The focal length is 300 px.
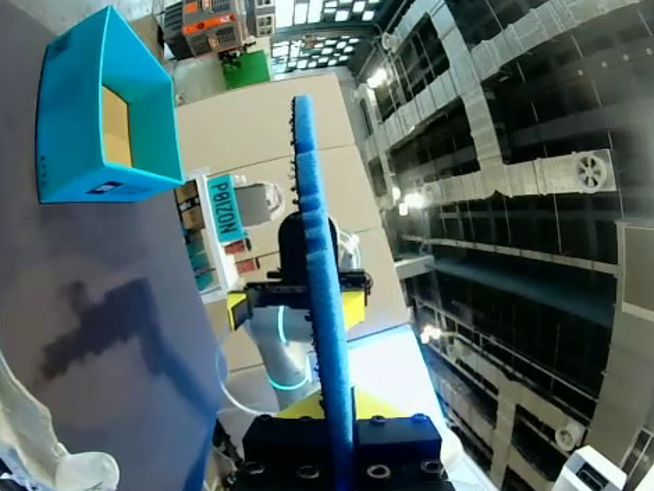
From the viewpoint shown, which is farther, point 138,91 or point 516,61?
point 516,61

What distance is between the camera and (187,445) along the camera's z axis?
0.493 m

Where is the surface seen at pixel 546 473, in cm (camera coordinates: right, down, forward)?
(406.6, 416.9, 303.3)

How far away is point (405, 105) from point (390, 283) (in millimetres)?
5201

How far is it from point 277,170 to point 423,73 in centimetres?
473.6

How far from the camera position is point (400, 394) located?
6.046ft

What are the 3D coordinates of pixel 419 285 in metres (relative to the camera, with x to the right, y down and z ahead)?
(2.362, 1.013, 7.216)

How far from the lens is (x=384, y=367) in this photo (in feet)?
6.344

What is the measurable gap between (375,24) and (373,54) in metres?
0.925

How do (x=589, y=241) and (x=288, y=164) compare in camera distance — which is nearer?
(x=288, y=164)

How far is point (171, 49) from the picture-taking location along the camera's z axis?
2950mm

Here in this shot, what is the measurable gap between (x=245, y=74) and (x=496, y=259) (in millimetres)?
5992

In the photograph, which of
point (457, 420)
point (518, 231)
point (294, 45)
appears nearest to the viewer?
point (518, 231)

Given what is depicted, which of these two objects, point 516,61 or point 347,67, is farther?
point 347,67

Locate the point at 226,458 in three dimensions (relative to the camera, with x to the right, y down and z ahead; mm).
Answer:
(-964, 1892, 2044)

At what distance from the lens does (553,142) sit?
9.848 feet

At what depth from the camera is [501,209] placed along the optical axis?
4449mm

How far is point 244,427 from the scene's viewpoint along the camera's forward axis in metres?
2.173

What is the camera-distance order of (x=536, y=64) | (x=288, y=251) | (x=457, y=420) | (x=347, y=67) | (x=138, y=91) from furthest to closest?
(x=347, y=67) > (x=457, y=420) > (x=536, y=64) > (x=138, y=91) > (x=288, y=251)

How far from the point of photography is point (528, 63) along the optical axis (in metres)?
2.934

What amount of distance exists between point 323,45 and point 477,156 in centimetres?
527.6

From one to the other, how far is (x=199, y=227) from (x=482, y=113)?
14.541 ft

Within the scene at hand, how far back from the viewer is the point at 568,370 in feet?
10.190
